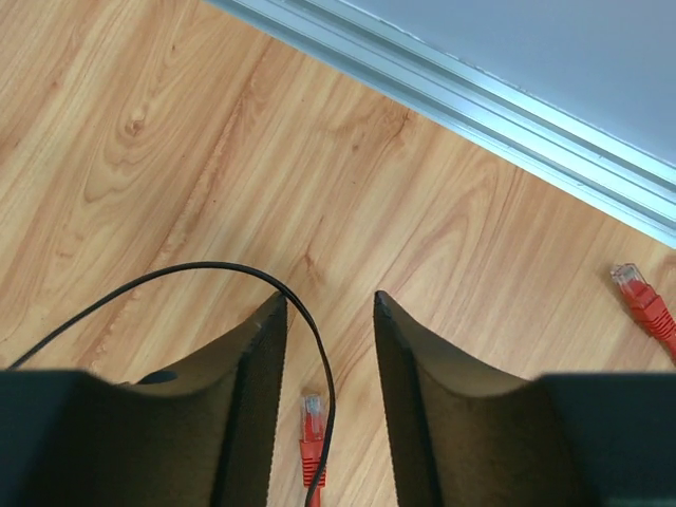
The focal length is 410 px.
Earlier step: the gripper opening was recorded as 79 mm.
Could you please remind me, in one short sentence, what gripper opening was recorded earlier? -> The recorded gripper opening was 79 mm.
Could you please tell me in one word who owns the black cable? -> Unknown
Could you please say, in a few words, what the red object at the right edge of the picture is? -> A red network cable plug
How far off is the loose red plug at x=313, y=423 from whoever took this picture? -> roughly 20.9 cm
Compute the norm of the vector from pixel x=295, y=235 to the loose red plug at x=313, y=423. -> roughly 9.8 cm
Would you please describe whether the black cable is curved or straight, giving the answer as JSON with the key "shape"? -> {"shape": "curved"}
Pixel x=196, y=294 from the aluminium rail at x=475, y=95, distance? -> roughly 19.0 cm
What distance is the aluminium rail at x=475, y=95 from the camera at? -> roughly 23.1 cm
